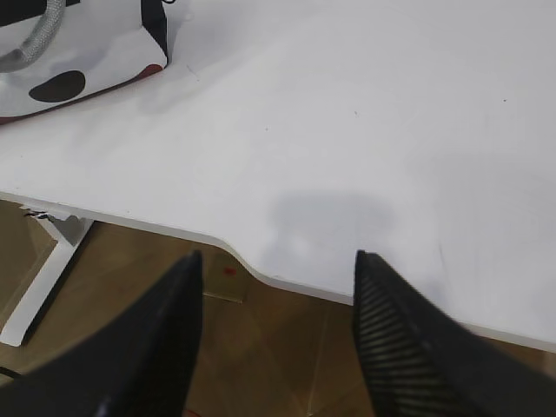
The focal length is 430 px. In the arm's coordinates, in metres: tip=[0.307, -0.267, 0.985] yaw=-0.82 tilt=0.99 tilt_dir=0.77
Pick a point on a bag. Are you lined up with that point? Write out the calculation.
Bag: pixel (85, 48)
Where the gripper would land if lowered vertically: (280, 392)
Error right in the image ~ -0.187 m
Error up in the image ~ 0.313 m
Image right, in the arm's axes = (cos(yaw), sin(yaw)) = (cos(-0.82), sin(-0.82)) = (0.682, -0.731)
Image up, in the arm's axes = (-sin(yaw), cos(yaw)) = (0.731, 0.682)
Move = error right * image right + error up * image up = -0.187 * (0.682, -0.731) + 0.313 * (0.731, 0.682) = (0.101, 0.350) m
Goal = tip + move = (0.307, -0.267) + (0.101, 0.350) = (0.408, 0.083) m
Distance to move = sqrt(0.101**2 + 0.350**2) = 0.364 m
Lined up (within 0.02 m)? 0.364 >= 0.02, so no
